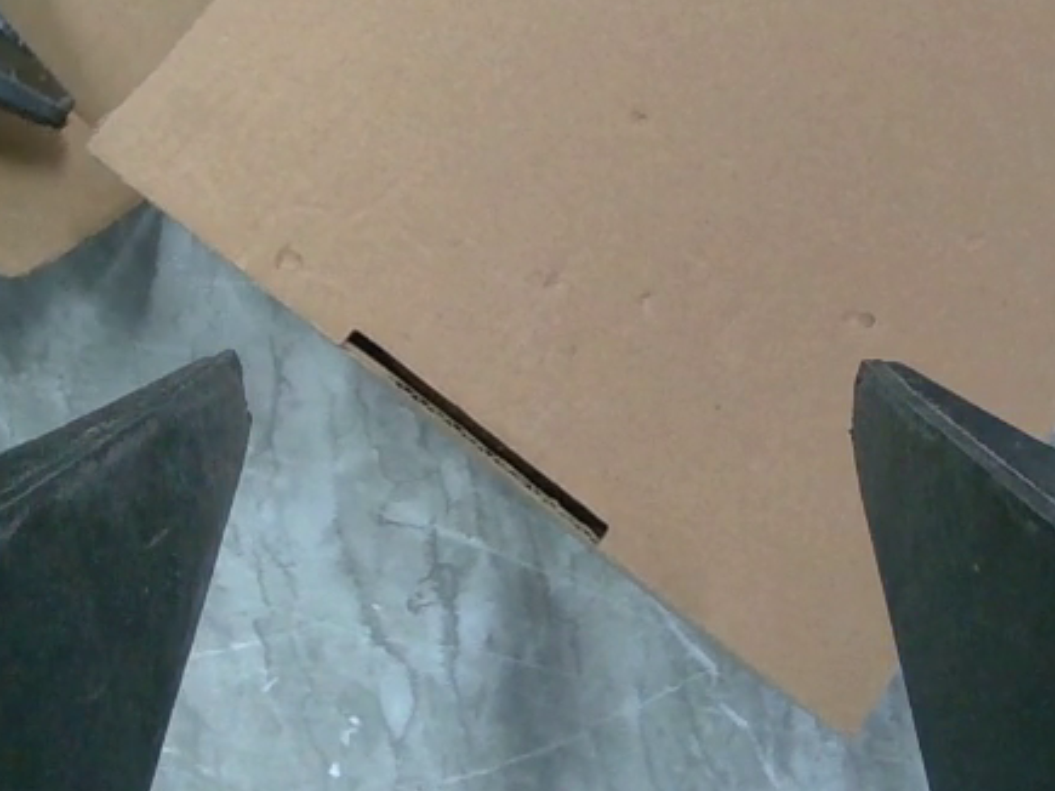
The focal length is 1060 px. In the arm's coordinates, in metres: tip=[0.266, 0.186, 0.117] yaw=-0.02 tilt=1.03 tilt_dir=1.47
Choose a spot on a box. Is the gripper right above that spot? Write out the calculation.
Box: pixel (687, 30)
Spot straight below the gripper: (527, 396)
Error right in the picture ≈ 0.032 m
Error up in the picture ≈ 0.073 m
Picture right, in the arm's axes = (cos(yaw), sin(yaw)) = (cos(-0.02), sin(-0.02)) = (1.000, -0.020)
Picture up, in the arm's axes = (-sin(yaw), cos(yaw)) = (0.020, 1.000)
Move = error right × picture right + error up × picture up = 0.032 × (1.000, -0.020) + 0.073 × (0.020, 1.000) = (0.033, 0.072) m
New position = tip + move = (0.266, 0.186) + (0.033, 0.072) = (0.299, 0.258) m
Distance to move = √(0.033² + 0.072²) = 0.079 m
Lined up (within 0.02 m)? 0.079 ≥ 0.02, so no
